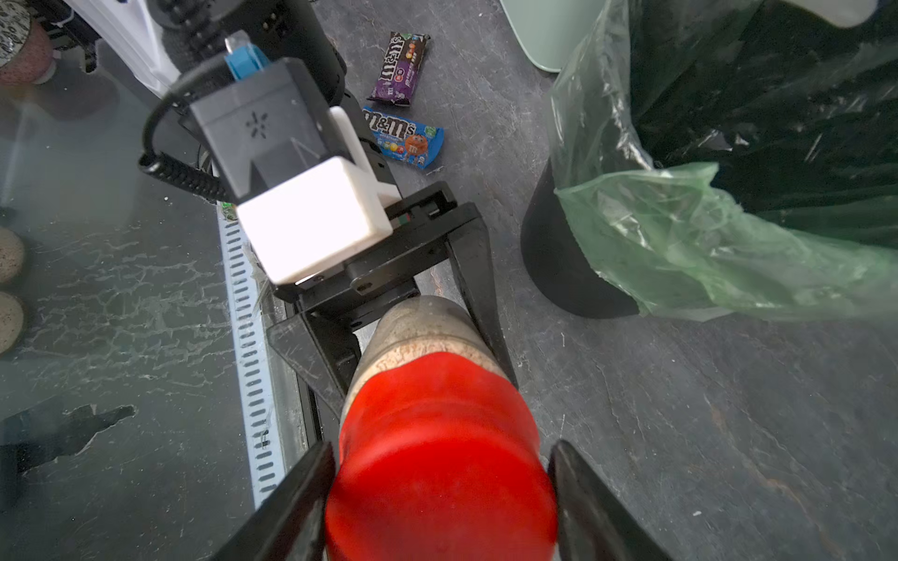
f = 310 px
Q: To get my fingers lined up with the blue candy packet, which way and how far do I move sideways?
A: left by 0.04 m
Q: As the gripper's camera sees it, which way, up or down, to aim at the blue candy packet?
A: up
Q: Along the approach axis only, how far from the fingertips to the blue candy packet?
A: approximately 0.39 m
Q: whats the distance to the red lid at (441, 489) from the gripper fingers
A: approximately 0.02 m
